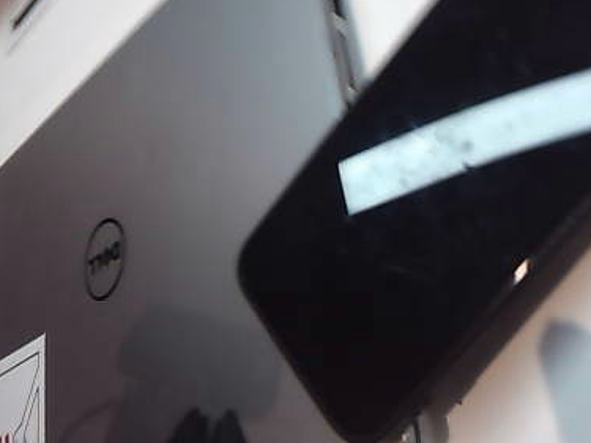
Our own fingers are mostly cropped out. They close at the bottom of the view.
The phone on the left side of the tool? Answer yes or no. Answer: No.
Ignoring left-right and up-down, how far ahead of the fingers along the gripper's pointing direction is the phone? Round it. Don't use digits. Answer: Eleven centimetres.
